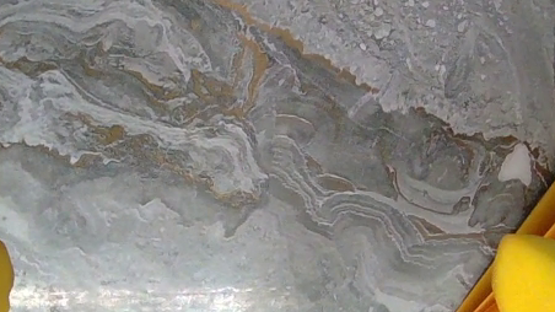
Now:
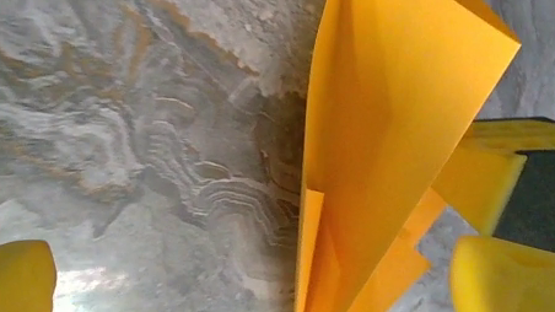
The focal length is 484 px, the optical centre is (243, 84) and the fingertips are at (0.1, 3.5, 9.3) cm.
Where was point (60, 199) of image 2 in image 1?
[196, 201]
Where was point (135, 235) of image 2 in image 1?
[263, 238]
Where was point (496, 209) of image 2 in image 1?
out of view
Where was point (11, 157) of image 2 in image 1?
[155, 164]
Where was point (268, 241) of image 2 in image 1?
[401, 257]
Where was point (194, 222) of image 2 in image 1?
[320, 232]
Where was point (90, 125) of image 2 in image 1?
[217, 139]
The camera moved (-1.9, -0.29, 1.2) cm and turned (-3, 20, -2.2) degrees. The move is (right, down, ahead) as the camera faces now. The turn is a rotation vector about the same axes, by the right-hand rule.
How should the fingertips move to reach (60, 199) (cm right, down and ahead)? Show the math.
Same point in image 1: (196, 201)
Lens distortion: small
With the camera's turn undone = (196, 201) rotated by (3, -20, 2.2) degrees = (9, 179)
Parallax in x = 9 - 60 = -51 px
Pixels from centre = 9 - 243 = -234 px
Depth = (focal length * move right - pixels from centre * move ahead) / parallax = (484 * (-1.9) - (-234) * 1.2) / (-51) = (-919.6 - (-280.8)) / (-51) = -638.8 / (-51) = 12.5 cm
Right of the camera = (x - centre x) * depth / focal length = (60 - 243) * 12.5 / 484 = -4.7 cm
Down from the camera = (y - centre y) * depth / focal length = (199 - 84) * 12.5 / 484 = 3.0 cm
From the fingertips = (right, down, depth) - fingertips = (-4.7, 3.0, 12.5) - (0.1, 3.5, 9.3) = (-4.8, -0.5, 3.2) cm
Would closing now pinch that exact spot? no
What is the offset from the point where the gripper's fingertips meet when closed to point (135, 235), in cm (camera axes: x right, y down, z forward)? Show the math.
Same point in image 1: (263, 238)
Lens distortion: small
With the camera's turn undone = (263, 238) rotated by (3, -20, 2.2) degrees = (84, 215)
Parallax in x = 84 - 135 = -51 px
Pixels from centre = 84 - 243 = -159 px
Depth = (focal length * move right - pixels from centre * move ahead) / parallax = (484 * (-1.9) - (-159) * 1.2) / (-51) = (-919.6 - (-190.8)) / (-51) = -728.8 / (-51) = 14.3 cm
Right of the camera = (x - centre x) * depth / focal length = (135 - 243) * 14.3 / 484 = -3.2 cm
Down from the camera = (y - centre y) * depth / focal length = (235 - 84) * 14.3 / 484 = 4.5 cm
From the fingertips = (right, down, depth) - fingertips = (-3.2, 4.5, 14.3) - (0.1, 3.5, 9.3) = (-3.3, 1.0, 5.0) cm
Would closing now pinch that exact spot? no
